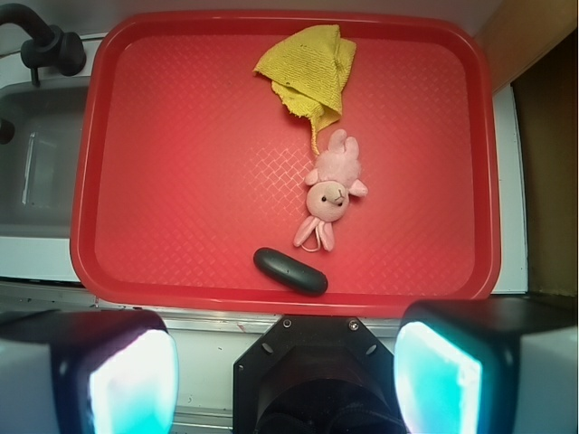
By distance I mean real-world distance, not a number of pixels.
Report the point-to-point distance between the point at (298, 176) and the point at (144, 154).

0.16 m

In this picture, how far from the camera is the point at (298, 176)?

0.29 m

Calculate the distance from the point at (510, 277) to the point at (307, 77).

0.28 m

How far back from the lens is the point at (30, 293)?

0.30 m

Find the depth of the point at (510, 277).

0.28 m

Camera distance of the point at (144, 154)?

0.30 m

